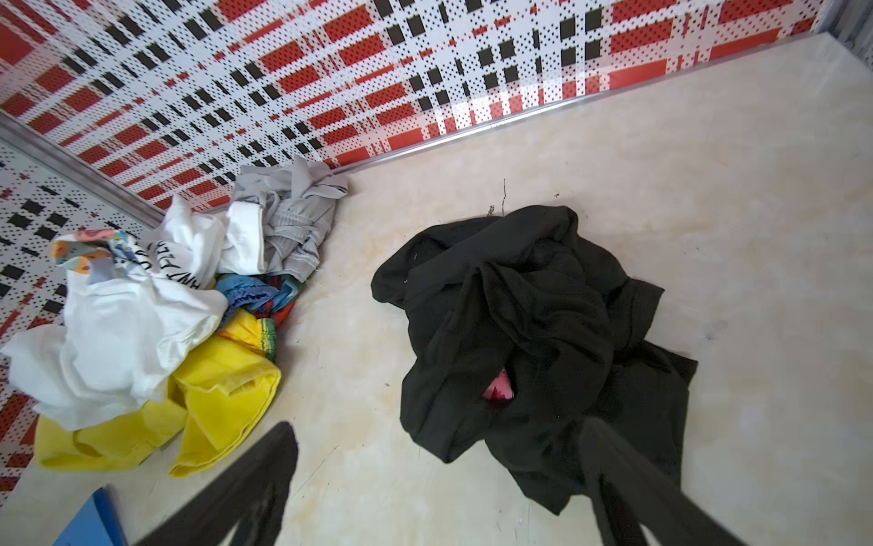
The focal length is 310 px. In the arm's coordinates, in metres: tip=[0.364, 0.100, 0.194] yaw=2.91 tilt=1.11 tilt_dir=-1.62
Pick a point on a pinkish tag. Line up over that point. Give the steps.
Pinkish tag: pixel (498, 390)
Where the gripper would land: (513, 470)
Error right in the image ~ -0.001 m
Error up in the image ~ 0.045 m
Image right, in the arm's axes = (cos(yaw), sin(yaw)) = (cos(2.91), sin(2.91)) = (-0.973, 0.230)
Image up, in the arm's axes = (-sin(yaw), cos(yaw)) = (-0.230, -0.973)
Move = error right * image right + error up * image up = -0.001 * (-0.973, 0.230) + 0.045 * (-0.230, -0.973) = (-0.009, -0.044) m
Goal = tip + move = (0.364, 0.100) + (-0.009, -0.044) = (0.355, 0.056) m
Distance to move = sqrt((-0.009)**2 + (-0.044)**2) = 0.045 m
Already lined up (within 0.02 m)? 0.045 >= 0.02, so no
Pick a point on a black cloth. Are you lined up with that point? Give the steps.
Black cloth: pixel (533, 321)
Where the gripper would land: (513, 470)
Error right in the image ~ 0.032 m
Error up in the image ~ 0.087 m
Image right, in the arm's axes = (cos(yaw), sin(yaw)) = (cos(2.91), sin(2.91)) = (-0.973, 0.230)
Image up, in the arm's axes = (-sin(yaw), cos(yaw)) = (-0.230, -0.973)
Move = error right * image right + error up * image up = 0.032 * (-0.973, 0.230) + 0.087 * (-0.230, -0.973) = (-0.051, -0.077) m
Goal = tip + move = (0.364, 0.100) + (-0.051, -0.077) = (0.313, 0.023) m
Distance to move = sqrt((-0.051)**2 + (-0.077)**2) = 0.092 m
Lined up (within 0.02 m)? 0.092 >= 0.02, so no
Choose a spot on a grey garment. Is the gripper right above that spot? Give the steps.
Grey garment: pixel (292, 217)
Where the gripper would land: (513, 470)
Error right in the image ~ -0.258 m
Error up in the image ~ 0.283 m
Image right, in the arm's axes = (cos(yaw), sin(yaw)) = (cos(2.91), sin(2.91)) = (-0.973, 0.230)
Image up, in the arm's axes = (-sin(yaw), cos(yaw)) = (-0.230, -0.973)
Move = error right * image right + error up * image up = -0.258 * (-0.973, 0.230) + 0.283 * (-0.230, -0.973) = (0.186, -0.335) m
Goal = tip + move = (0.364, 0.100) + (0.186, -0.335) = (0.550, -0.235) m
Distance to move = sqrt(0.186**2 + (-0.335)**2) = 0.383 m
Lined up (within 0.02 m)? 0.383 >= 0.02, so no
